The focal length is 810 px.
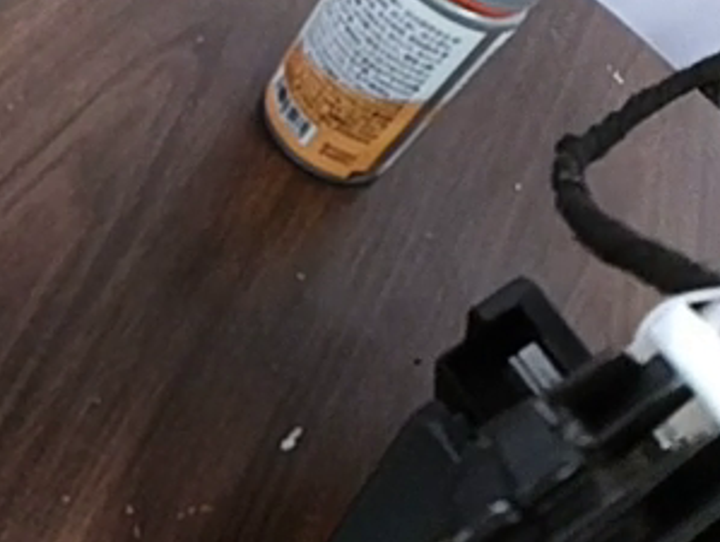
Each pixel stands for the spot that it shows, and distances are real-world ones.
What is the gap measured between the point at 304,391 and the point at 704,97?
1.357 feet

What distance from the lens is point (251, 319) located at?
0.785ft

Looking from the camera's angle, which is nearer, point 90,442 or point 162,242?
point 90,442

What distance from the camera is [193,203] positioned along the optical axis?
24.9cm

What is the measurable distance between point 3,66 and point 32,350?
100 mm

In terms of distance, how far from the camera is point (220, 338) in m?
0.231

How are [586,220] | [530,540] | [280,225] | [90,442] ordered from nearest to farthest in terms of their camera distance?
[530,540] < [586,220] < [90,442] < [280,225]

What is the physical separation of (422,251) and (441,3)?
10.0 cm

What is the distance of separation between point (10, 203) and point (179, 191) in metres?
0.054

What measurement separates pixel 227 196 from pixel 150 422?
8.2 centimetres

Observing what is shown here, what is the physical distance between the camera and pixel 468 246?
11.90 inches

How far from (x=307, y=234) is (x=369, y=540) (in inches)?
5.54

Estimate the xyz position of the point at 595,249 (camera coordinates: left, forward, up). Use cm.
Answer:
(-4.4, 14.8, 0.5)

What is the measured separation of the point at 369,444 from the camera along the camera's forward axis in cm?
24.0

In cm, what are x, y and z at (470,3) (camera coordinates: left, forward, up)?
(-3.1, 21.2, 7.2)

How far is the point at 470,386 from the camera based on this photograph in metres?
0.157

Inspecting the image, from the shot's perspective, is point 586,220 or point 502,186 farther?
point 502,186

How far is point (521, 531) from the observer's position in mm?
64

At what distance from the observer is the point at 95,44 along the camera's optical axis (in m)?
0.262

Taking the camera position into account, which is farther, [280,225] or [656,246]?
[280,225]

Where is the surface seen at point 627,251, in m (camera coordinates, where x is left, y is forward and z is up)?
(-0.047, 0.138, 0.004)

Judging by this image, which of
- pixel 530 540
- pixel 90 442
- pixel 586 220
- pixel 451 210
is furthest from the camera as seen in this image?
pixel 451 210

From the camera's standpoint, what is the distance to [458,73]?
23.9 cm
